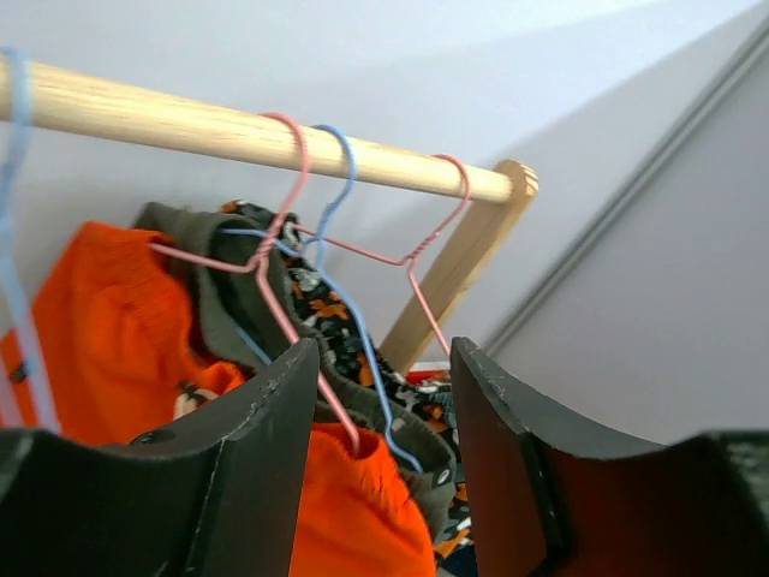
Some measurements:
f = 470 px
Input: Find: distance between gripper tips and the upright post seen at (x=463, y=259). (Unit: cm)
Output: 33
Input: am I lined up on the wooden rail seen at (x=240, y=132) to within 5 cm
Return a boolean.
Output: false
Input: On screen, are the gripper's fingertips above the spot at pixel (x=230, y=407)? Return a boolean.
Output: true
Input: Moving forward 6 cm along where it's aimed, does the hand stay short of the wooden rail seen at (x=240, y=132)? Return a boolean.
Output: true
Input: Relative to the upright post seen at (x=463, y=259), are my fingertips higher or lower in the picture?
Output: lower
